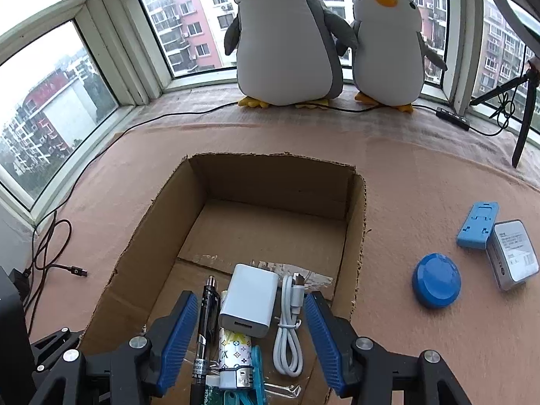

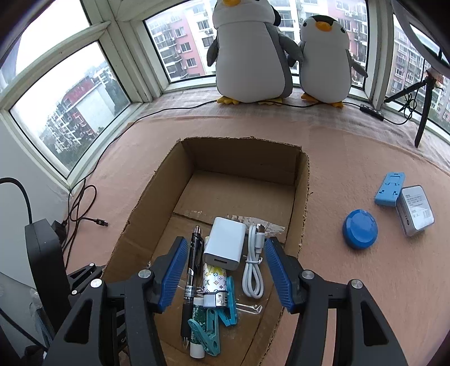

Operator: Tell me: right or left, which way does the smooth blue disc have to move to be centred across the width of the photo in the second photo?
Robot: Left
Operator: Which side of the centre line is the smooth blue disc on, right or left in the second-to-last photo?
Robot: Right
